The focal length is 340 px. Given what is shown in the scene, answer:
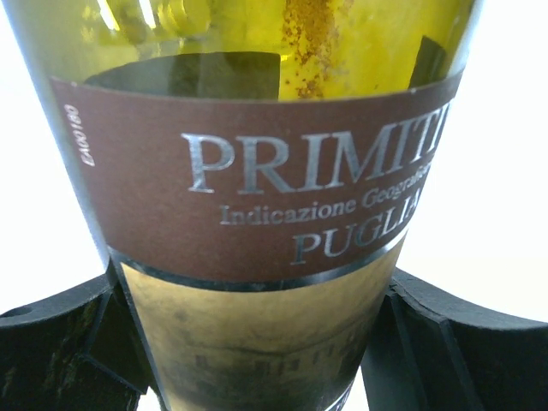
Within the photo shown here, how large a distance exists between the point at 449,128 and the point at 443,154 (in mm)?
23

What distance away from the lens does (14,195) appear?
42.2 cm

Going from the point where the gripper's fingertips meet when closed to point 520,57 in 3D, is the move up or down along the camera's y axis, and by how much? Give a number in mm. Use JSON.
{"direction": "up", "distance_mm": 140}

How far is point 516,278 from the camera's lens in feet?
0.83

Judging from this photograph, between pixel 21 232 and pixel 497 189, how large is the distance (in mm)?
534

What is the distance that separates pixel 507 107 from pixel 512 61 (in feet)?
0.12

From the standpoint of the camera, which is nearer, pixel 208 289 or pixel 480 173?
pixel 208 289

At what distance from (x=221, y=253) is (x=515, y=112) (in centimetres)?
30.5

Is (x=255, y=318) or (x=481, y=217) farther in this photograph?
(x=481, y=217)

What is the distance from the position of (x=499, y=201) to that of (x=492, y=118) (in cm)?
6.8

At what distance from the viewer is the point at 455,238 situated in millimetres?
277

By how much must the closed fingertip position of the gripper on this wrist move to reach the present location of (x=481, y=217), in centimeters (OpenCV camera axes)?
(17.3, -1.2, 12.0)

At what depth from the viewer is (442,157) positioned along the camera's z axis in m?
0.29

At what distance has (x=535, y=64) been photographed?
25.9cm

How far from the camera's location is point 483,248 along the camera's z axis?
0.27m

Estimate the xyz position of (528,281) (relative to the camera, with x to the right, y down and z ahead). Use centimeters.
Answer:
(19.0, 5.4, 25.0)

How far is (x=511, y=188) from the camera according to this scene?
0.854ft

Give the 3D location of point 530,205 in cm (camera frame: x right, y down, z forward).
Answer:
(19.4, -0.3, 25.3)

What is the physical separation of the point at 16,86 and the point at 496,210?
0.47 meters

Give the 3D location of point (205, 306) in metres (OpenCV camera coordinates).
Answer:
(-0.011, 0.015, 0.051)

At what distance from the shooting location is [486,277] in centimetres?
26.3

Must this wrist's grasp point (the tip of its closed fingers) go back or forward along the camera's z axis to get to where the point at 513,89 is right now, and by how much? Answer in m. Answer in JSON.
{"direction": "forward", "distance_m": 0.116}

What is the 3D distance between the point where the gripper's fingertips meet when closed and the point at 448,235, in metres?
0.20

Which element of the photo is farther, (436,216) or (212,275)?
(436,216)

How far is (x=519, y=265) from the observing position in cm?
25.4
